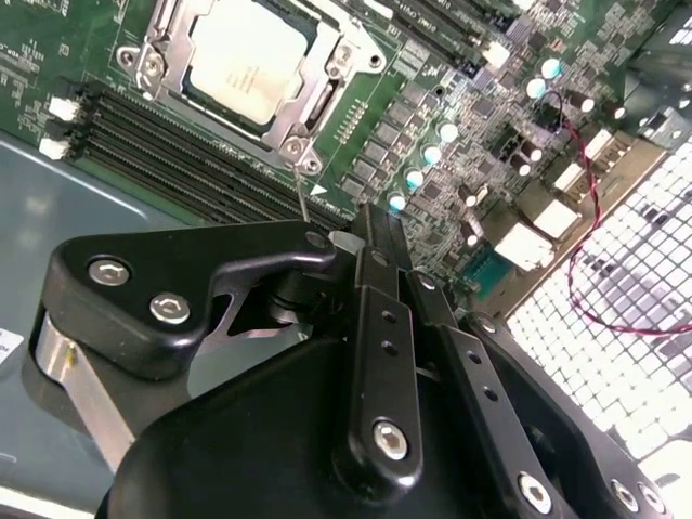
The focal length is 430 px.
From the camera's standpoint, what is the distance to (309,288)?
10.9 cm

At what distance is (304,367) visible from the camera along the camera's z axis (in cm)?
7.7

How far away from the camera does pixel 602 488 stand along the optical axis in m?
0.075

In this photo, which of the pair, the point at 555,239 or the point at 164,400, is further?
the point at 555,239

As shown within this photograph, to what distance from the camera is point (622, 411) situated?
0.139m

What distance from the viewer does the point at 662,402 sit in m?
0.129

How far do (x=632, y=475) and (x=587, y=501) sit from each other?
0.014m

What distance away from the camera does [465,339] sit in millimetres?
96

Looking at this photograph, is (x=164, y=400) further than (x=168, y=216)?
No

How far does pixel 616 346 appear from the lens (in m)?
0.152

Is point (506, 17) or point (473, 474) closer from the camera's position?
point (473, 474)

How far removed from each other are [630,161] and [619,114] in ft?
0.070

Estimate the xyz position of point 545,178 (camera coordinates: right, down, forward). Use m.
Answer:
(0.096, -0.039, 0.207)

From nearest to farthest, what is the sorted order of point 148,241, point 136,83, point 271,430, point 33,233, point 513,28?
point 271,430 < point 148,241 < point 513,28 < point 136,83 < point 33,233

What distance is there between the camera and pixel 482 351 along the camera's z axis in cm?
9.5

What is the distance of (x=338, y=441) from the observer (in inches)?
2.48

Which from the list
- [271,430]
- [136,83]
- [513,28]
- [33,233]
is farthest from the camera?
[33,233]

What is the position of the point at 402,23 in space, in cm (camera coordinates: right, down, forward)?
(2.3, -9.9, 17.8)

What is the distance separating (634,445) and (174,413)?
0.452ft

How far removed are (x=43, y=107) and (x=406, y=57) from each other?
17.0 cm

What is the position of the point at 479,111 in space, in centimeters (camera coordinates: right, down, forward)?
(6.1, -6.8, 19.7)

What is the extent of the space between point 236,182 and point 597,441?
7.15 inches

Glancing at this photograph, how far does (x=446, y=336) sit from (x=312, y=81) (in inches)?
5.35
